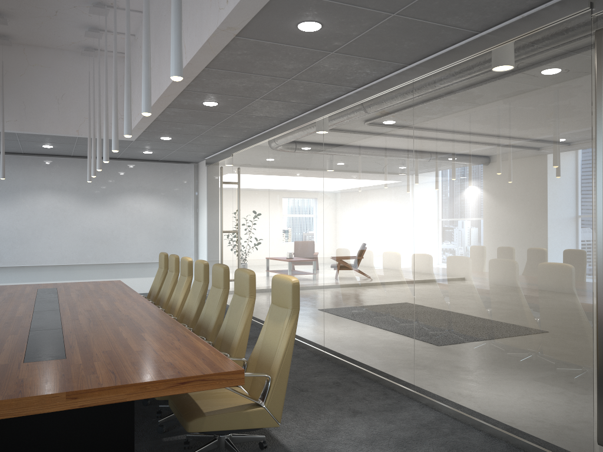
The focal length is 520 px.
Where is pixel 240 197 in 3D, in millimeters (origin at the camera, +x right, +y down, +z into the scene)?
(-1217, -570, 10430)

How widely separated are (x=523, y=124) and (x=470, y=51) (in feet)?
3.10

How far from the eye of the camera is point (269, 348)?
14.1 feet

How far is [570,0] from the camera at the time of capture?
3.80 m

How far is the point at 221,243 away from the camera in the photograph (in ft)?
36.0

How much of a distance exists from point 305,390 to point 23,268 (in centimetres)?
883

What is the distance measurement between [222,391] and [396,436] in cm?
154

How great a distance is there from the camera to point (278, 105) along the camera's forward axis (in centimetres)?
721

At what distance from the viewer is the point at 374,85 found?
6.08 metres

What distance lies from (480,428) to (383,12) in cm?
363

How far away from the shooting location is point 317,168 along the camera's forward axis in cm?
745

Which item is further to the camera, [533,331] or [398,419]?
[398,419]

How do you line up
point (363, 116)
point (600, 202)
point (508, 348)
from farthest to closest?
point (363, 116)
point (508, 348)
point (600, 202)

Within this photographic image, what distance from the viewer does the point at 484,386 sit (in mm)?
4589

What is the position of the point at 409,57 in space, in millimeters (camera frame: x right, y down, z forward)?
(1079, -1685, 5215)

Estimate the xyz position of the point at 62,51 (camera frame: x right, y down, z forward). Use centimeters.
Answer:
(-426, -311, 931)

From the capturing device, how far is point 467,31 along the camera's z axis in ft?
14.9

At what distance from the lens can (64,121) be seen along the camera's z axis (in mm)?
9315

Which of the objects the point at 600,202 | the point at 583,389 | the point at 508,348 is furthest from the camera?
the point at 508,348

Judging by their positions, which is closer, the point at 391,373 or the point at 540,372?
the point at 540,372

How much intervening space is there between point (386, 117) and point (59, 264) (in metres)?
9.15

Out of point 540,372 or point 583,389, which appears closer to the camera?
point 583,389

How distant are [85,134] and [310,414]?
6.91 m
